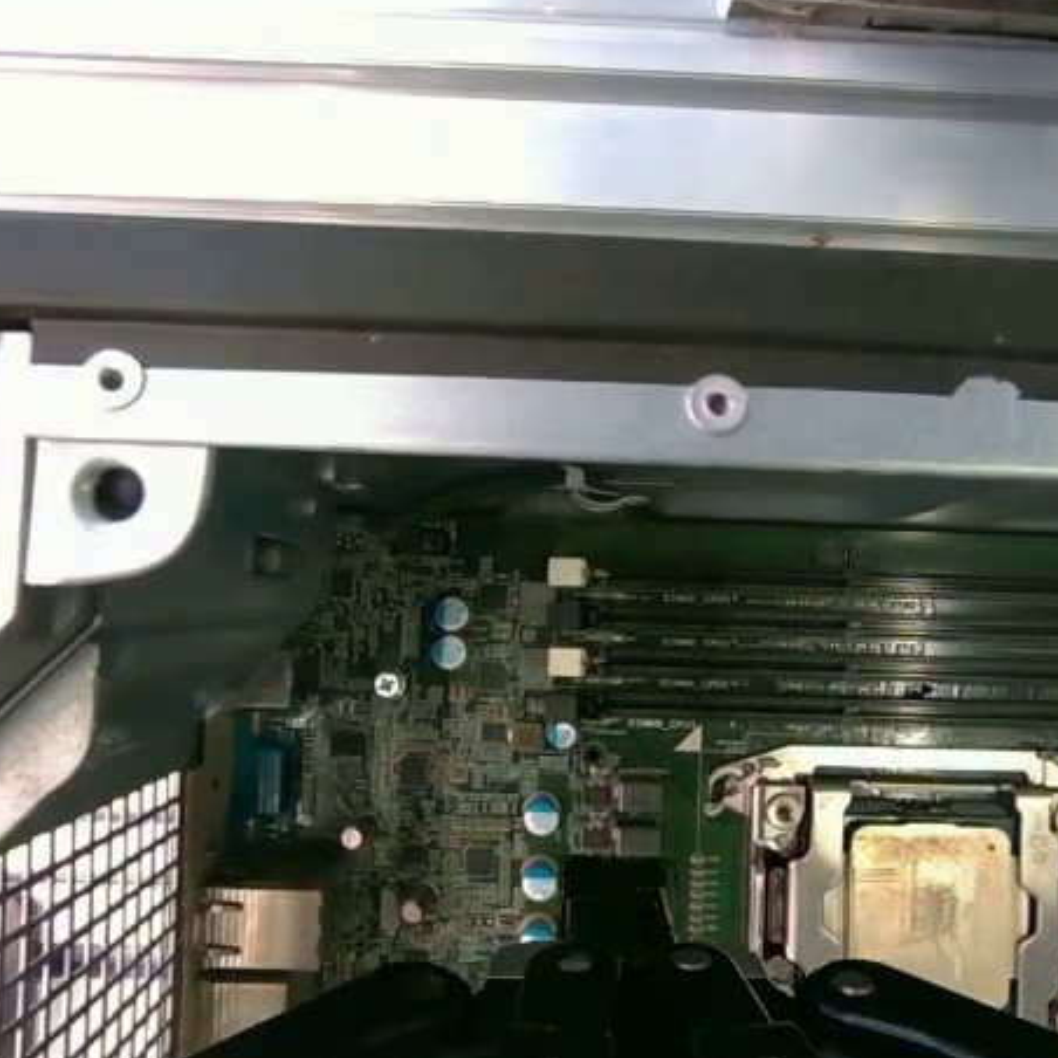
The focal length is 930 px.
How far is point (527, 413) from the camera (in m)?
0.077
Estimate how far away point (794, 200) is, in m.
0.260
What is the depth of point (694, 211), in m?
0.259
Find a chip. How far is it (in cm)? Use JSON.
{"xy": [937, 878], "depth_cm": 21.5}
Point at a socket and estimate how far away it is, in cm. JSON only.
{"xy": [731, 794], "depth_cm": 22.2}
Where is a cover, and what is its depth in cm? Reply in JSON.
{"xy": [925, 789], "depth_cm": 22.0}
